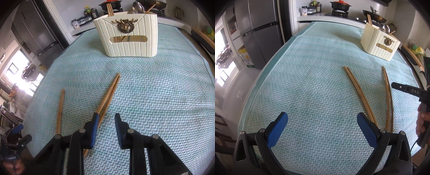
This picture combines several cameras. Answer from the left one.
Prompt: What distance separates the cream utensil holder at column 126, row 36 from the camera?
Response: Roughly 163 millimetres

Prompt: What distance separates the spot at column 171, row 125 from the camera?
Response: Roughly 103 millimetres

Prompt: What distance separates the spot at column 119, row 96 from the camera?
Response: Roughly 164 millimetres

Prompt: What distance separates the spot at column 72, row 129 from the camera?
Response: Roughly 156 millimetres

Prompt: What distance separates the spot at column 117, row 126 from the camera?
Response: Roughly 85 millimetres

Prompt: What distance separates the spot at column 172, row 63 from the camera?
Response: Roughly 163 millimetres

